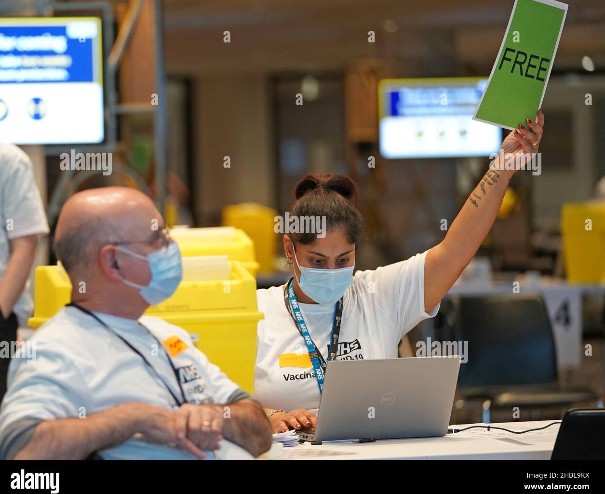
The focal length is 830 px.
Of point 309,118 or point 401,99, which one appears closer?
point 401,99

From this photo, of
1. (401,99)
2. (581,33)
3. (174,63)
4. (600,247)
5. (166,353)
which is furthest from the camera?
(174,63)

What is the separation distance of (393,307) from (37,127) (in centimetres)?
279

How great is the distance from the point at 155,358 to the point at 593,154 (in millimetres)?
14194

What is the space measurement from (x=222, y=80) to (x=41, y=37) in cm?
1021

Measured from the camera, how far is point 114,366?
1603mm

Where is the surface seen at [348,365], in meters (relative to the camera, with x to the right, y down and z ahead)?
(0.10, 0.27, 1.87)

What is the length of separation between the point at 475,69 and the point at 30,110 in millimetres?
8689

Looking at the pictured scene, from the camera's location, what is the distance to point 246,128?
14639 millimetres

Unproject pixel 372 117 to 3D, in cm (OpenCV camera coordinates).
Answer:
(108, -199, 1275)

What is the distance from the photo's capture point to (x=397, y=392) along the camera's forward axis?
1949mm

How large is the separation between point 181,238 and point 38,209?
0.54 meters

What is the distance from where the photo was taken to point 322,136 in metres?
15.0

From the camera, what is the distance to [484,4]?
8.80 metres

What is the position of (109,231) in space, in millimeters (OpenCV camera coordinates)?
(-383, -32, 1636)

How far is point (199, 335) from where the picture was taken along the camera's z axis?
231 cm

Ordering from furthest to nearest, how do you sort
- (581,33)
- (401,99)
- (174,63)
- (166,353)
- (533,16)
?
(174,63) → (581,33) → (401,99) → (533,16) → (166,353)

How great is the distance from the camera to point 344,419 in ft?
6.55

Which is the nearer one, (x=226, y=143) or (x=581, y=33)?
(x=581, y=33)

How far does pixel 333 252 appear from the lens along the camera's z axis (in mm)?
2350

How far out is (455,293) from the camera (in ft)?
18.9

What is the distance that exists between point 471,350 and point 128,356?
286cm

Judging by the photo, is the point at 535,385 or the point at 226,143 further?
the point at 226,143
